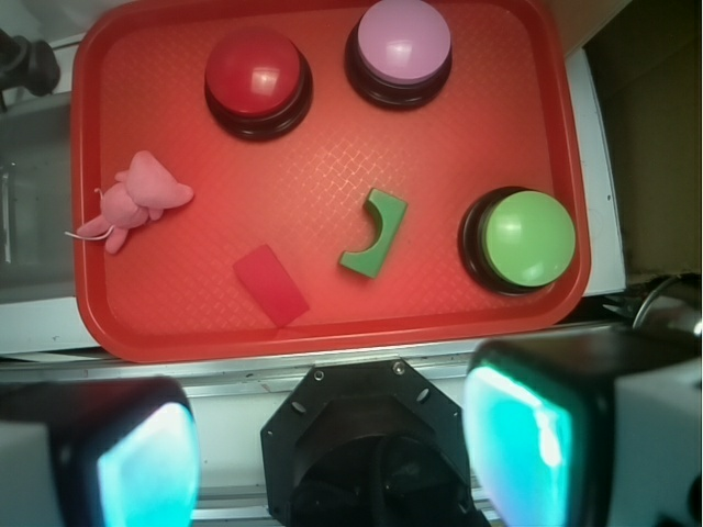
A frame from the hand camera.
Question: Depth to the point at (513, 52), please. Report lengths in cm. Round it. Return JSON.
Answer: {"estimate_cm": 31}

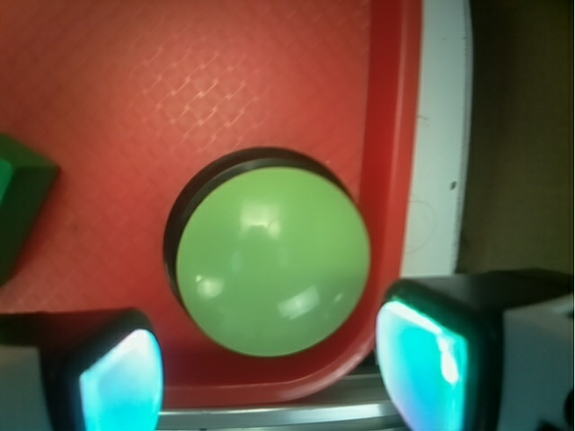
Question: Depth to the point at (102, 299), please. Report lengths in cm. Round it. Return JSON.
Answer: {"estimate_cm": 13}

